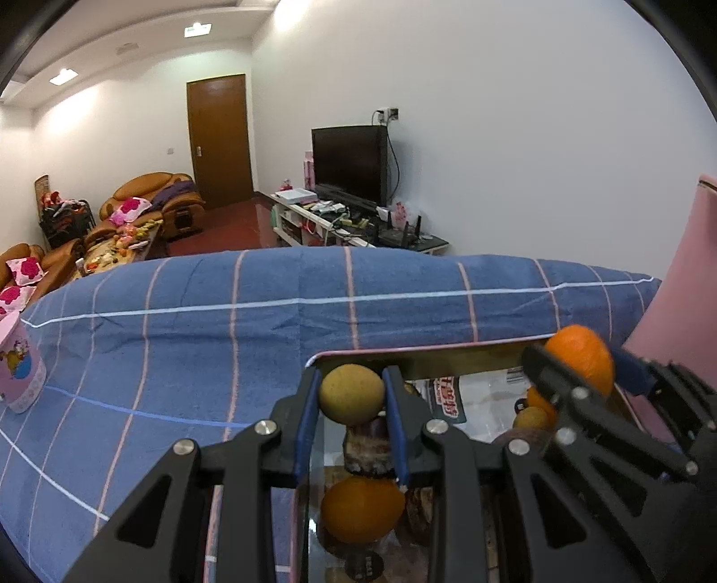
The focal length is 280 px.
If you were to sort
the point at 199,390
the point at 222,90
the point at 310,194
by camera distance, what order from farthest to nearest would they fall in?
the point at 222,90
the point at 310,194
the point at 199,390

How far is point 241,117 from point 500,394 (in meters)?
4.434

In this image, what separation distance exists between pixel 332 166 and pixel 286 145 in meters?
1.316

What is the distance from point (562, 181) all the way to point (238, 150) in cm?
407.4

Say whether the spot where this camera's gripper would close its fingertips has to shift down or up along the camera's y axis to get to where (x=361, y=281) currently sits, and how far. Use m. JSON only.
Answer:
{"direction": "up", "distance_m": 0.053}

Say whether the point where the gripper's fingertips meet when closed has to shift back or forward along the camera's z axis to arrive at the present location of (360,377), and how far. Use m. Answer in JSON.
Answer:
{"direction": "back", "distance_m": 0.024}

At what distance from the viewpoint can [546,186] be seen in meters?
0.742

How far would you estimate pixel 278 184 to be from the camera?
3.011 m

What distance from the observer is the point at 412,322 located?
0.193m

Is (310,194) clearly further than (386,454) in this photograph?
Yes

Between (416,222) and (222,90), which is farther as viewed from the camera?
(222,90)

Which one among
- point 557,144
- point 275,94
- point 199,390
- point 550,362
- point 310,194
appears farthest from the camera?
point 275,94

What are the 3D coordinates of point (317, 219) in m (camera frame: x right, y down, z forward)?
(-0.187, -0.504, 1.520)

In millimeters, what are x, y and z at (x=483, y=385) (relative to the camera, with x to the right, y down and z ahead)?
(95, 56, 175)

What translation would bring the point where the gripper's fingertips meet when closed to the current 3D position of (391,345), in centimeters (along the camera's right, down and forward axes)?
(2.9, -0.8, 5.8)

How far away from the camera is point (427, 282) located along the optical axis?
201mm

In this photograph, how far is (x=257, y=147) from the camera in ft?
10.942

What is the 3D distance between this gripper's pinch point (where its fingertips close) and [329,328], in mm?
66

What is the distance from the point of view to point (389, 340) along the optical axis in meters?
0.190

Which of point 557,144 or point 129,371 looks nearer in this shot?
point 129,371

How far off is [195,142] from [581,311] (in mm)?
4325

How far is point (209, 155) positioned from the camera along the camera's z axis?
3.153 metres

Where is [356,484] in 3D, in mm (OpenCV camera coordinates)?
(3, 78, 102)

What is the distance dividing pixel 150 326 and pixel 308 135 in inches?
94.70

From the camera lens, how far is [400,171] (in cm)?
135.2

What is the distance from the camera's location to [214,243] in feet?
8.171

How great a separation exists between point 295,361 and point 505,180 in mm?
1097
